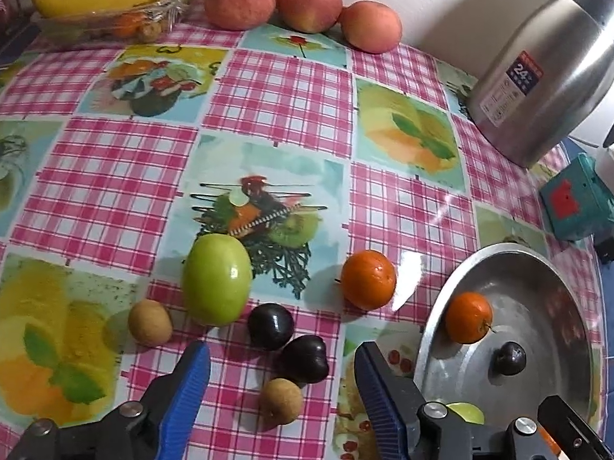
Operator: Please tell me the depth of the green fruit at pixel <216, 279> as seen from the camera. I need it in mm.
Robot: 161 millimetres
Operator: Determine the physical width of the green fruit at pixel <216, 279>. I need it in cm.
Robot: 3.7 centimetres
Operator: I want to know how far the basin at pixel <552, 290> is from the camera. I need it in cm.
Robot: 21.6 centimetres
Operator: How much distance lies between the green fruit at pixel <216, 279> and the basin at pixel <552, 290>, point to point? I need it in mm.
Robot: 286 millimetres
